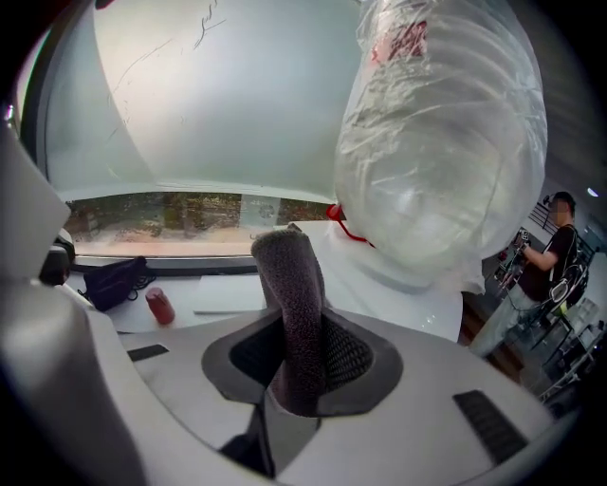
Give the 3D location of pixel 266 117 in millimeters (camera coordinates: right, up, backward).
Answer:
(-148, 484, -456)

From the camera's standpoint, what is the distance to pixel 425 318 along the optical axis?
0.111m

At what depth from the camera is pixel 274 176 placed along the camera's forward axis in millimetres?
600

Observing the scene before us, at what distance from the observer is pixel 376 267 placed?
158 mm

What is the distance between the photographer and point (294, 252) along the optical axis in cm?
9.4

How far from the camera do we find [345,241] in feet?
0.640

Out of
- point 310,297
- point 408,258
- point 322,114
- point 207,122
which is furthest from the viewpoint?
point 322,114

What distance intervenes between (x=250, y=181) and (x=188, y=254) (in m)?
0.489

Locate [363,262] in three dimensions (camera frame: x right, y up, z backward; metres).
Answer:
(0.072, -0.028, -0.166)

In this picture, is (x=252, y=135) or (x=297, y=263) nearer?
(x=297, y=263)

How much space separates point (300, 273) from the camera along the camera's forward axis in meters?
0.091

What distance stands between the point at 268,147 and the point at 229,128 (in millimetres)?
172

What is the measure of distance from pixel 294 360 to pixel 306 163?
701 mm

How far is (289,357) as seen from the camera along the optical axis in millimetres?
86

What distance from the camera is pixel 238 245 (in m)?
0.789

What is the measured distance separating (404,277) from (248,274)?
675mm

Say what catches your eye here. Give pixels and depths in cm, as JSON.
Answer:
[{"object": "grey cloth", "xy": [290, 276], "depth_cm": 9.0}]

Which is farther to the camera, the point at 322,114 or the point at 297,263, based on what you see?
the point at 322,114
